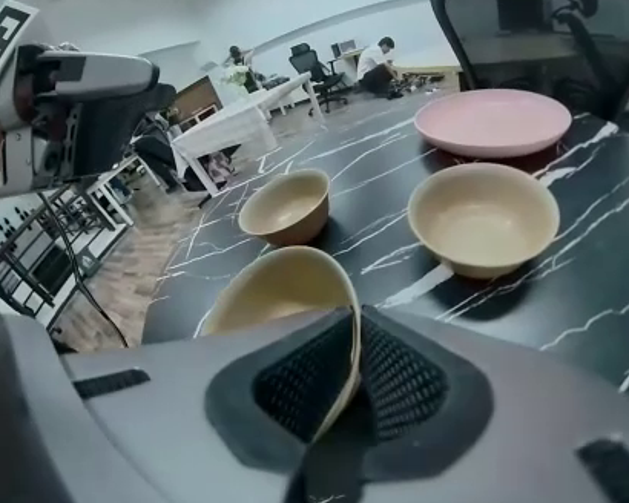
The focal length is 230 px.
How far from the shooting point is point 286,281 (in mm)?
174

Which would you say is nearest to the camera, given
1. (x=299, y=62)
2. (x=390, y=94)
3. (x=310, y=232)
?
(x=310, y=232)

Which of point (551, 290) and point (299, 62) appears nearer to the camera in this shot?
point (551, 290)

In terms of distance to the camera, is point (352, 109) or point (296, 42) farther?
point (296, 42)

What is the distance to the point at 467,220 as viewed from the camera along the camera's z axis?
0.19m

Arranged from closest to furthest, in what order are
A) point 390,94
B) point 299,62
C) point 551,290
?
point 551,290, point 390,94, point 299,62

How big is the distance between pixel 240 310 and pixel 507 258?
0.690 ft

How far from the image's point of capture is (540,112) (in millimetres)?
213

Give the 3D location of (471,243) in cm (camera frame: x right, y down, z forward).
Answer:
(13.4, -0.2, 17.4)

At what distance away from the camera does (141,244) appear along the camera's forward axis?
7.931 feet

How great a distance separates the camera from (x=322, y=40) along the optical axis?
3.02 metres

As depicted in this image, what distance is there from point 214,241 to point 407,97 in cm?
314.7

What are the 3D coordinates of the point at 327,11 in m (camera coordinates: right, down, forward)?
(0.040, -3.922, 2.576)

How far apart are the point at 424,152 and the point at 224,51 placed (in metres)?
5.35

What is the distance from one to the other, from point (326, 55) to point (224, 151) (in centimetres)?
317.9

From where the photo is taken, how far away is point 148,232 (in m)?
2.58

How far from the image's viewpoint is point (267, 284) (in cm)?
17.6

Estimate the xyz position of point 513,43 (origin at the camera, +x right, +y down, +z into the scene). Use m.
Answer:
(0.422, -0.432, 0.253)

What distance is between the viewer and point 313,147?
472 millimetres

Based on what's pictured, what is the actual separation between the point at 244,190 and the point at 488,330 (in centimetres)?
44.2

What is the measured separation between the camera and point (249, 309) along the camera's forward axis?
17.8 cm

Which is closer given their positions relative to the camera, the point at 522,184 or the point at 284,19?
the point at 522,184

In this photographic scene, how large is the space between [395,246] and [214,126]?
152.8 cm
